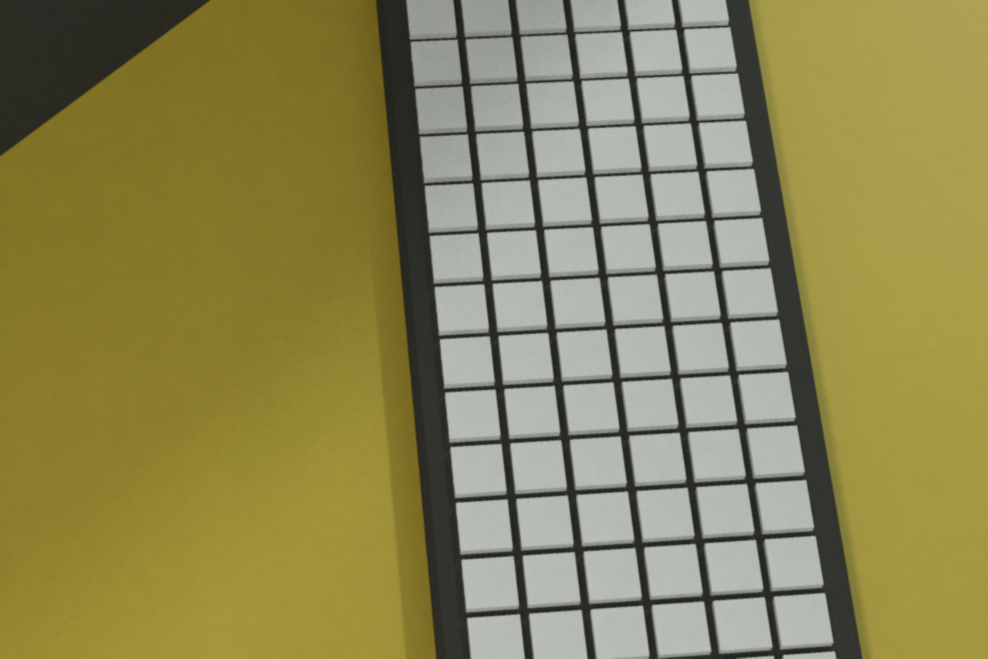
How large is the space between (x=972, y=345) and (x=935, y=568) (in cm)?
8.2

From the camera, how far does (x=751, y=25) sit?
85.7 cm

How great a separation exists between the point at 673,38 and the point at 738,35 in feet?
0.08

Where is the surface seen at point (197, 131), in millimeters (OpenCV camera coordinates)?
(-101, -68, 838)

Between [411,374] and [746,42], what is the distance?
172 mm

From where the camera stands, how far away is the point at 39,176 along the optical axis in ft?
2.71

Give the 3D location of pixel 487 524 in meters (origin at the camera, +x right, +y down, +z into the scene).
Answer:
(-0.002, 0.060, 0.761)

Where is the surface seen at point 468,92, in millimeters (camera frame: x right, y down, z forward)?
(-9, -80, 835)

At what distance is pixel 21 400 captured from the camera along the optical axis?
78.8cm

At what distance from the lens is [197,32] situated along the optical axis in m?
0.86

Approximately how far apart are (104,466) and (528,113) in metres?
0.19

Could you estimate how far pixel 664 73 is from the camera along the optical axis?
2.767ft

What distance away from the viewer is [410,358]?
2.606 ft

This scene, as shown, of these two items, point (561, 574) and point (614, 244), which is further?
point (614, 244)

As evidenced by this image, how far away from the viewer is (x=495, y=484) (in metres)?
0.77

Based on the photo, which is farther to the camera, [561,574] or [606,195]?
[606,195]

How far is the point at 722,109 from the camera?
83.6cm

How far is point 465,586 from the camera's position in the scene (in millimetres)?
751

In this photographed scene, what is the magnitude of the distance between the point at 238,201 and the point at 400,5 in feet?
0.30

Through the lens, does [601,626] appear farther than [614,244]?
No

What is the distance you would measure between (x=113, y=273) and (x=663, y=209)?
0.18 m
